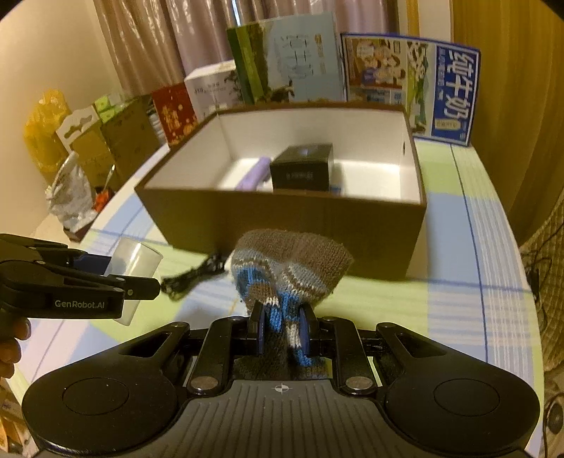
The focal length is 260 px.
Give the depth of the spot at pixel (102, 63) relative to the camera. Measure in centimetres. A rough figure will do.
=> It's roughly 128 cm from the lens.
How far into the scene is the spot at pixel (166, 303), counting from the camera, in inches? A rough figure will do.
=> Maybe 13 in.
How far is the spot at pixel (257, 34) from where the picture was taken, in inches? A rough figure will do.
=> That's 15 in.
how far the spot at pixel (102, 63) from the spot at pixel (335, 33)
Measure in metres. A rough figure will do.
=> The distance is about 1.98 m.
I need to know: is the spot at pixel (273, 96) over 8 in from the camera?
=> Yes
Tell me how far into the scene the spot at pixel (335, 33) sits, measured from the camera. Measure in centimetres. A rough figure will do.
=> 35 cm.
